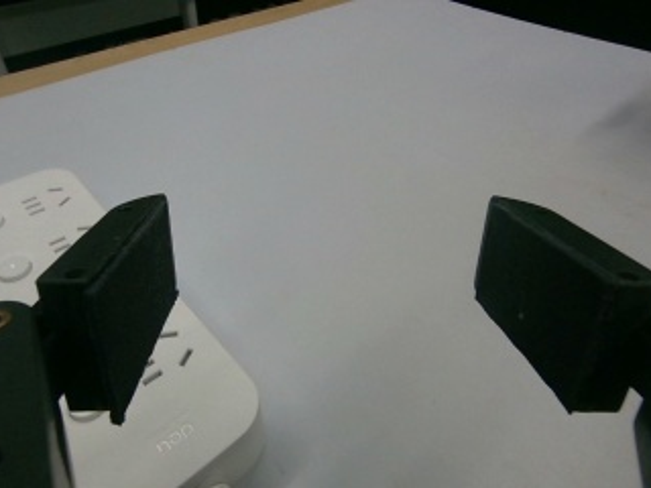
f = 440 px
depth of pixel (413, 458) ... 18.1cm
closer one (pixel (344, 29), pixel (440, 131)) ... pixel (440, 131)
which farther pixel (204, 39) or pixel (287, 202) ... pixel (204, 39)
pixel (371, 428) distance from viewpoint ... 18.9cm
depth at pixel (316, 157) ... 34.2cm
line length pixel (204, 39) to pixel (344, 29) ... 17.7cm
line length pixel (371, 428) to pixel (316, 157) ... 21.2cm
